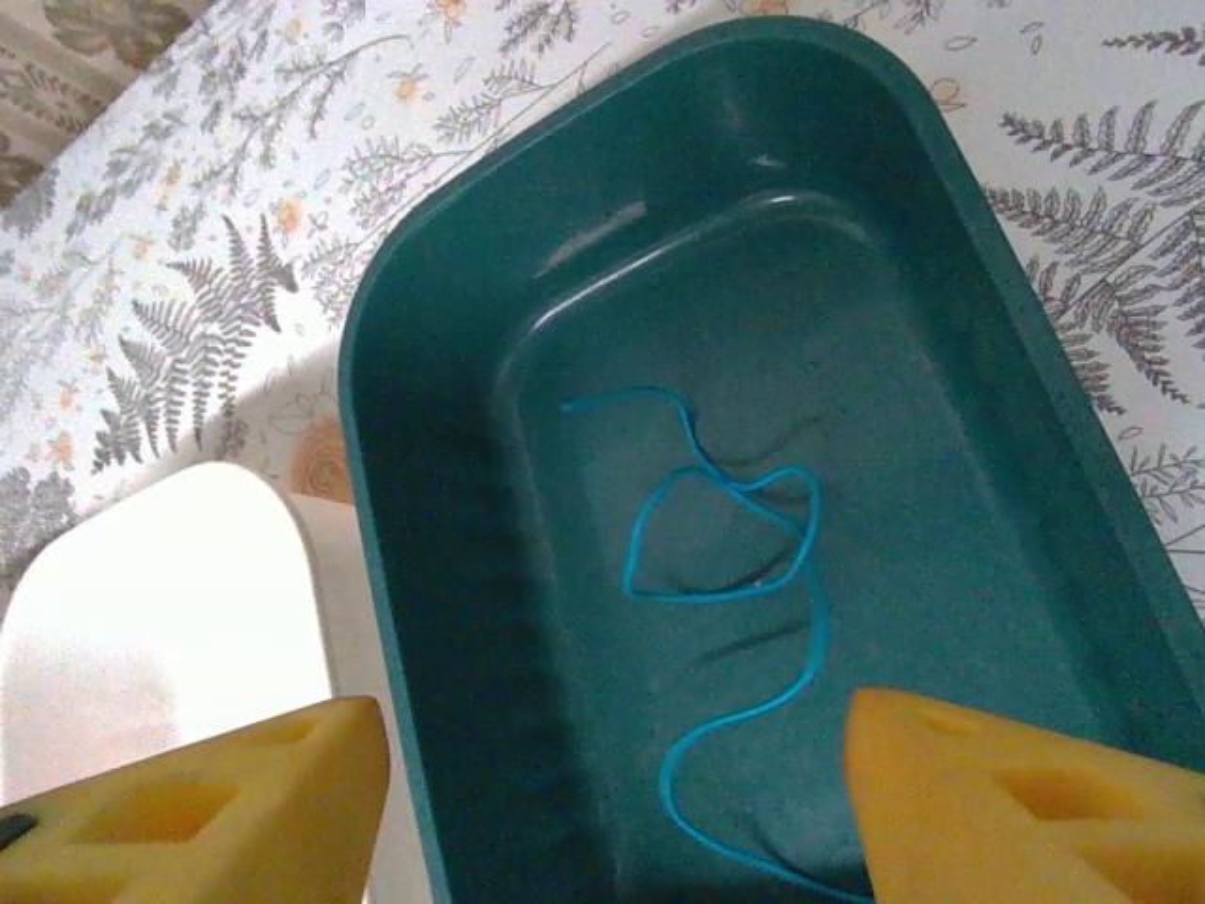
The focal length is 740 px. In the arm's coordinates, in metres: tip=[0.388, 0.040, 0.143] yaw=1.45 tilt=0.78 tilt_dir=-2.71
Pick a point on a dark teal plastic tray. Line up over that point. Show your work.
Dark teal plastic tray: pixel (750, 226)
Going straight down, the gripper lands at: (817, 660)
Error right in the picture ≈ -0.009 m
Error up in the picture ≈ 0.127 m
Picture right, in the arm's axes = (cos(yaw), sin(yaw)) = (cos(1.45), sin(1.45)) = (0.121, 0.993)
Picture up, in the arm's axes = (-sin(yaw), cos(yaw)) = (-0.993, 0.121)
Move = error right * picture right + error up * picture up = -0.009 * (0.121, 0.993) + 0.127 * (-0.993, 0.121) = (-0.127, 0.006) m
Goal = tip + move = (0.388, 0.040) + (-0.127, 0.006) = (0.261, 0.046) m
Distance to move = sqrt((-0.127)^2 + 0.006^2) = 0.127 m
Lined up before the move (within 0.02 m)? 0.127 >= 0.02, so no
